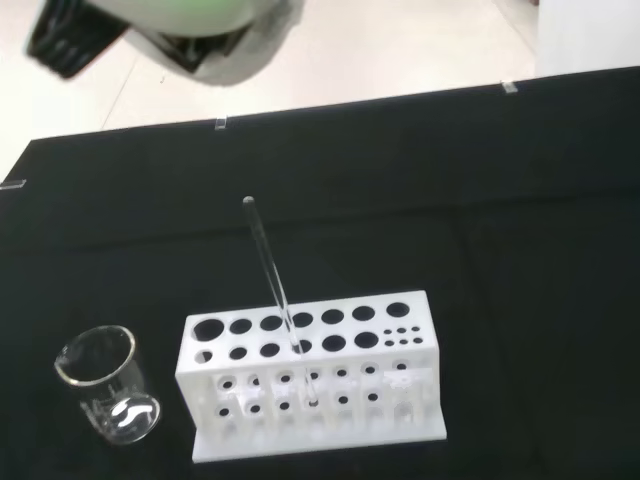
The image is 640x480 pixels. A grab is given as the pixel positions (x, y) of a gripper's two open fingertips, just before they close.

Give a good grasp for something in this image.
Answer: [[57, 400], [152, 350]]

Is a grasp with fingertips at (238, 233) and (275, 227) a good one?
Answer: Yes

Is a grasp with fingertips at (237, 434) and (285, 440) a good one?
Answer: No

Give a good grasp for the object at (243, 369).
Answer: [[235, 222], [286, 226]]

